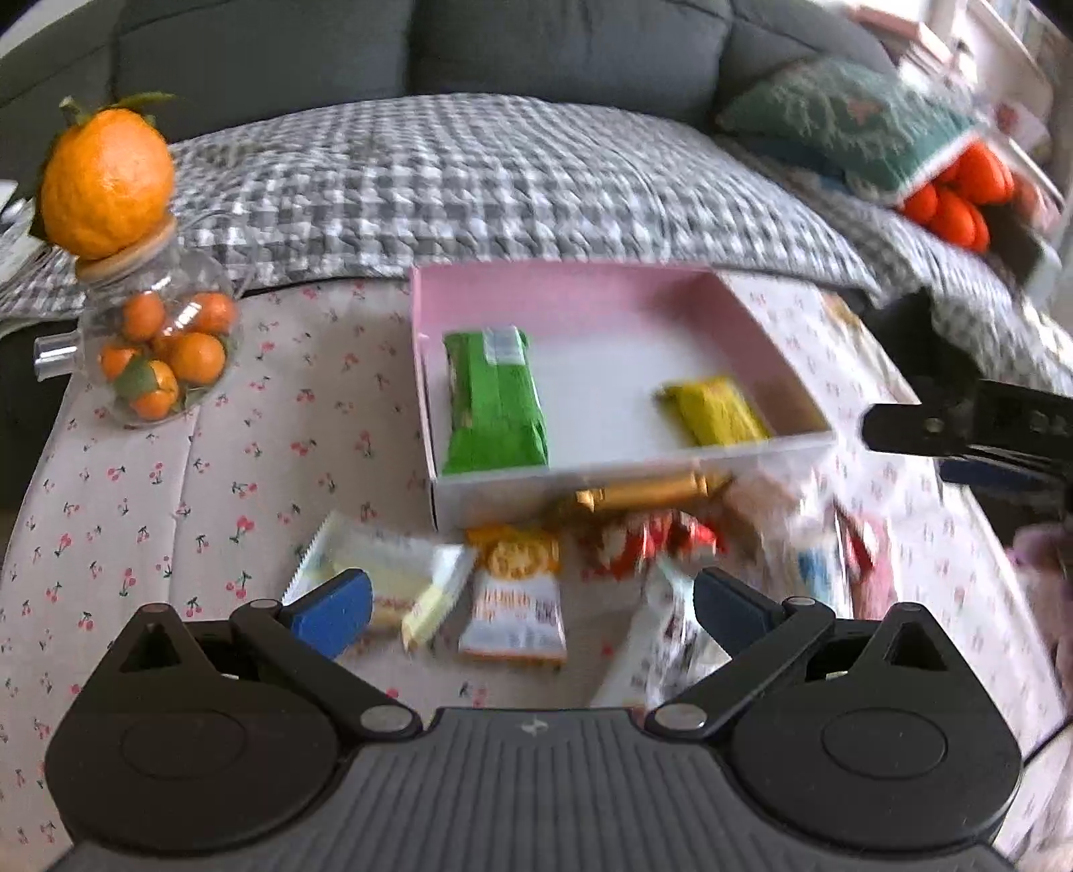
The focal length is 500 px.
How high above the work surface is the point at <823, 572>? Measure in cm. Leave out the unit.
4.1
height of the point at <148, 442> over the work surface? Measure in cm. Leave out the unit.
0.0
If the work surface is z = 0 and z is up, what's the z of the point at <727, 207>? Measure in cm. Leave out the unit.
5.8
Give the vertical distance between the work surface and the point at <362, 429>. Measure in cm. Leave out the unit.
0.0
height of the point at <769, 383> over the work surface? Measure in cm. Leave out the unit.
2.1
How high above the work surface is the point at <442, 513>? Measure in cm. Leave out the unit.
2.3
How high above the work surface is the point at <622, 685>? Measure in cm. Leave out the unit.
3.0
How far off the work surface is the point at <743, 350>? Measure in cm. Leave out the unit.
1.9
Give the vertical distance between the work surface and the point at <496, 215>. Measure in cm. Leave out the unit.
5.1
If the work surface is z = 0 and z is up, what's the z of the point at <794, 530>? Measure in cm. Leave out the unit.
4.0
